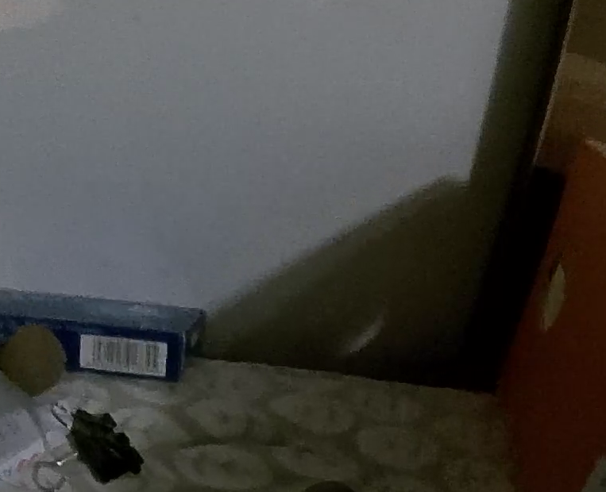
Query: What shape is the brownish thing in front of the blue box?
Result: It looks round.
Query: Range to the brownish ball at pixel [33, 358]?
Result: About 16.8 cm.
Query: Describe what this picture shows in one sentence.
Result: In a dimly lit scene, a blue box with a barcode, a small brownish object and a black binder clip sit on a patterned surface, with a pale panel behind them and something orange-red on the right.
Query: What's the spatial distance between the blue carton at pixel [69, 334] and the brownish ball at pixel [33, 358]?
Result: About 1.8 cm.
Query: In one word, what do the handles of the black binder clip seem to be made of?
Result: Metal
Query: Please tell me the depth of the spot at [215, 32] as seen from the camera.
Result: About 20.3 cm.
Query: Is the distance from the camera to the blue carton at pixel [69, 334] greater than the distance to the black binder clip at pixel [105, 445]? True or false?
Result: True.
